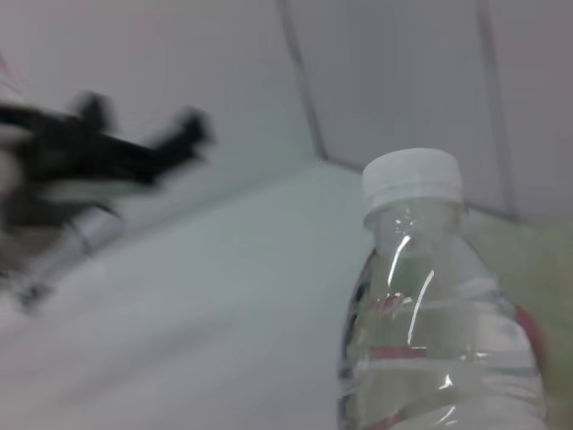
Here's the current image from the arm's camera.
The scene depth at the point at (117, 411) is 54.6 cm.
The point at (299, 395) appears at a camera distance of 50.0 cm.
Looking at the point at (55, 290) and the point at (450, 71), the camera sits closer to the point at (450, 71).
Seen from the camera, the point at (388, 85) lies further off than the point at (448, 54) by about 12.4 cm.
